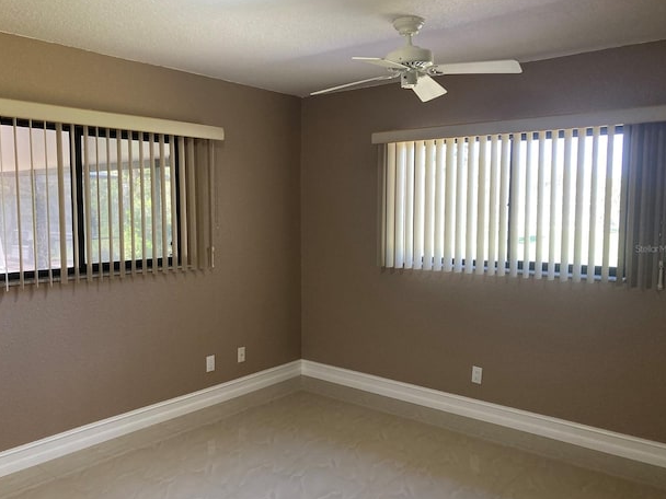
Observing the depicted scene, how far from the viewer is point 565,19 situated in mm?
2486

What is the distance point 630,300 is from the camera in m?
2.98

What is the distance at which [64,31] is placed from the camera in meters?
2.65

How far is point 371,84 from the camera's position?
3.87 metres

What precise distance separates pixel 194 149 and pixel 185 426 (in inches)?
73.0

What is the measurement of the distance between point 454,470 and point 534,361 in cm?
84

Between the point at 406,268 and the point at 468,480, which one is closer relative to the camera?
the point at 468,480

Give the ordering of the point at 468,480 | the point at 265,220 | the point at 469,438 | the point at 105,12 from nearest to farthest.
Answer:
1. the point at 105,12
2. the point at 468,480
3. the point at 469,438
4. the point at 265,220

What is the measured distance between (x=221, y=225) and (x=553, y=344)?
2.33m

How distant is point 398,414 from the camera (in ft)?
12.5

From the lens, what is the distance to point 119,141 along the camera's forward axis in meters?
3.12

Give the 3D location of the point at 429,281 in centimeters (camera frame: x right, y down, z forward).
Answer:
(68, 23, 373)

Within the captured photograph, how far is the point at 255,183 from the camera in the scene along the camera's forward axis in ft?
13.2

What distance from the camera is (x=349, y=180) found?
13.4 ft

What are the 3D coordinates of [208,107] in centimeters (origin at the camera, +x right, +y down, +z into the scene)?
(-86, -98, 365)

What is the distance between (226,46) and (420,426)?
8.89ft

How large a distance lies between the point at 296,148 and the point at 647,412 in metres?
3.00

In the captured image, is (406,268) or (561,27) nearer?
(561,27)

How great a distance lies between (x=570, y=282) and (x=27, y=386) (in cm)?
312

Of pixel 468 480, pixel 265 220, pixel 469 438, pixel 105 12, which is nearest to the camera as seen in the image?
pixel 105 12

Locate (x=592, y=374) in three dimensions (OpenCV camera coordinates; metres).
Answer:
(1.51, 0.73, 3.12)

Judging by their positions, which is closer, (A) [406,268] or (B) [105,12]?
(B) [105,12]

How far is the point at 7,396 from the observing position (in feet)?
9.12
